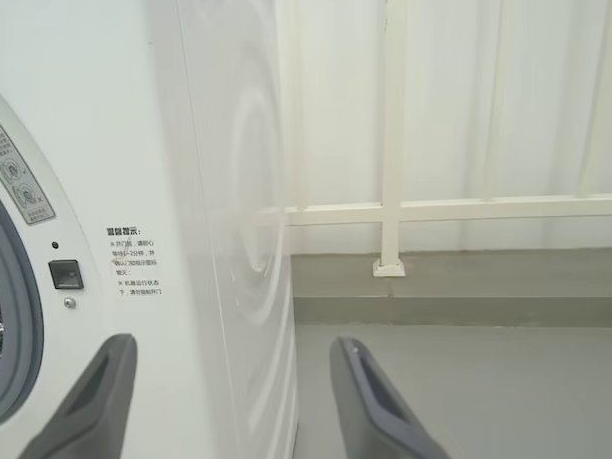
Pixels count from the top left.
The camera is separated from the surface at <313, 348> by 108.6 cm.
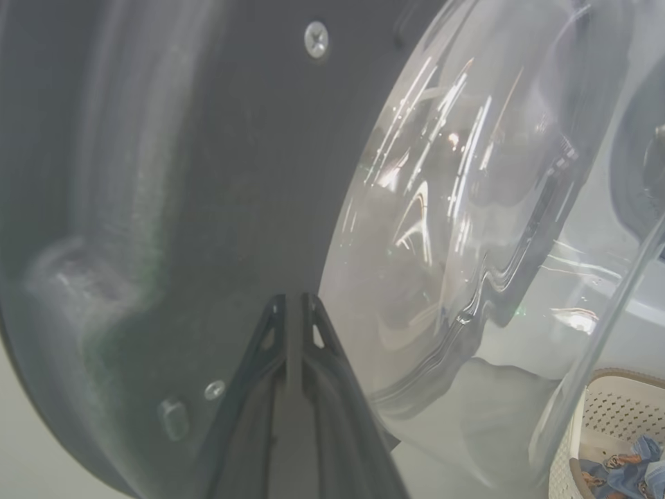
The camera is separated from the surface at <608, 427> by 55.3 cm.
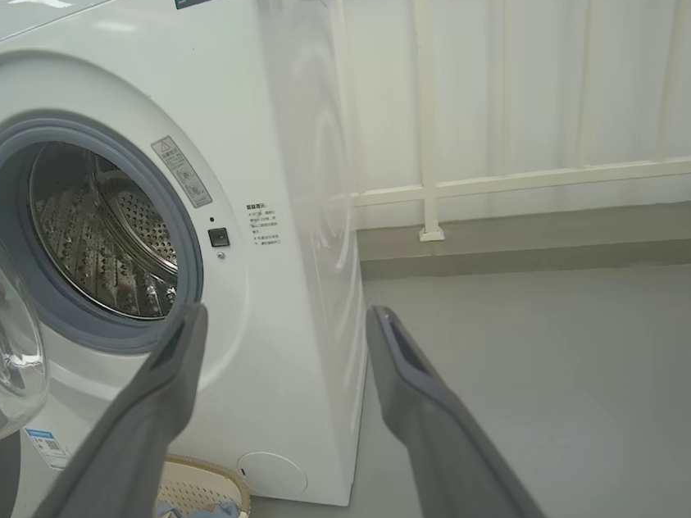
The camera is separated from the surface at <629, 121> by 122.4 cm.
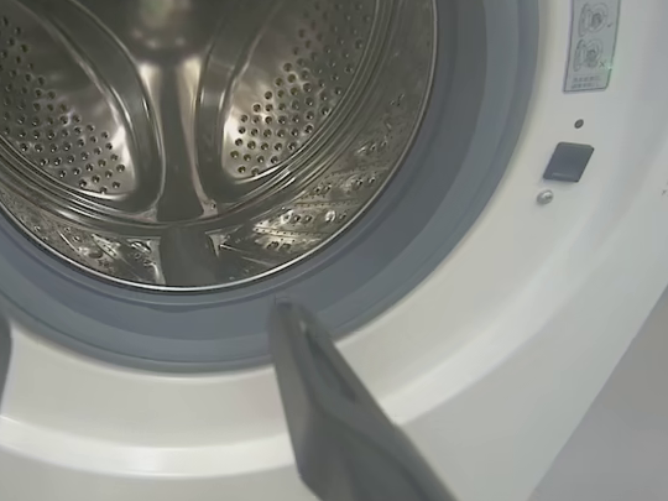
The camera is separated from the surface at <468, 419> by 46.3 cm.
